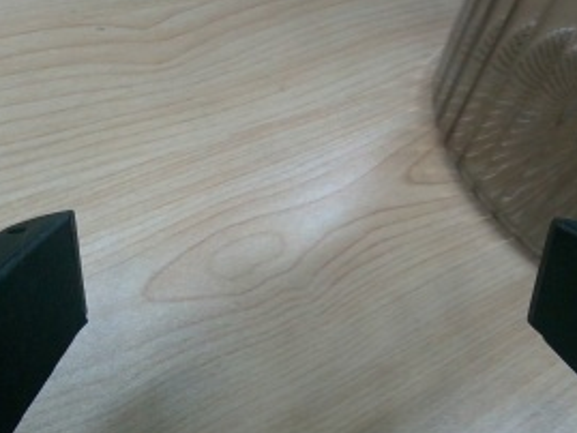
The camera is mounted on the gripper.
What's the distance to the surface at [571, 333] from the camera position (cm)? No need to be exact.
8
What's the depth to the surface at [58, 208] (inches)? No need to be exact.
5
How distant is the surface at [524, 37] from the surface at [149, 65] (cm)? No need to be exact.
13
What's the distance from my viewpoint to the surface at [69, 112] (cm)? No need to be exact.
16
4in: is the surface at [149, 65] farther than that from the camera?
yep
